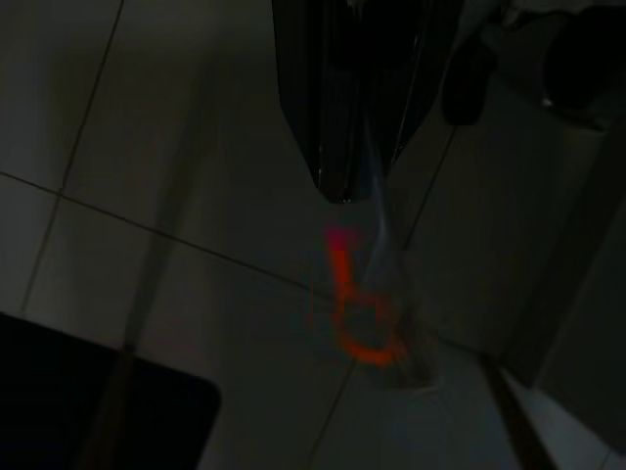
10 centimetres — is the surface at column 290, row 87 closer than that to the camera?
Yep.
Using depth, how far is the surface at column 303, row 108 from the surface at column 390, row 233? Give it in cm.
2.9 centimetres.
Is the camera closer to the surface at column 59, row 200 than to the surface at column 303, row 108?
Nope.
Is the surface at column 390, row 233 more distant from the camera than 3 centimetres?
Yep.
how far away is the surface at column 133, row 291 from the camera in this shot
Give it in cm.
73.4 centimetres.
